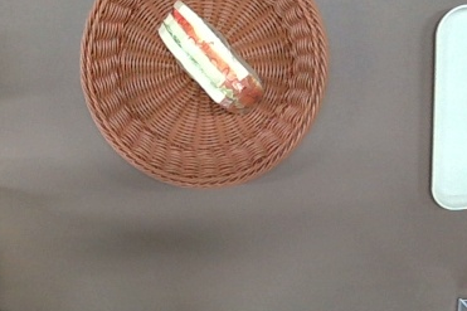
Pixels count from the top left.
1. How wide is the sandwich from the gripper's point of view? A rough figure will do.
5 cm.
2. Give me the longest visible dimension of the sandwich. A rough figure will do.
15 cm.
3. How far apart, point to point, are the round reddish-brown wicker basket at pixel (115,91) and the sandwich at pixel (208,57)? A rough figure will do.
15 cm.
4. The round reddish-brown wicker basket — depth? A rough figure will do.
62 cm.
